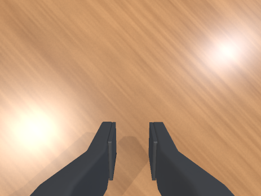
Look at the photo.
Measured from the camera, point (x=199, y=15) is 12.7 centimetres away.
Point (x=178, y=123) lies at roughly 11.4 centimetres from the camera.
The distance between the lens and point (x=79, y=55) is 11.2 centimetres.
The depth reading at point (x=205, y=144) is 11.4 centimetres.
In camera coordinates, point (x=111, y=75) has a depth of 11.3 centimetres.
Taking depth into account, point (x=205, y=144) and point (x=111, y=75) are 7.0 centimetres apart.
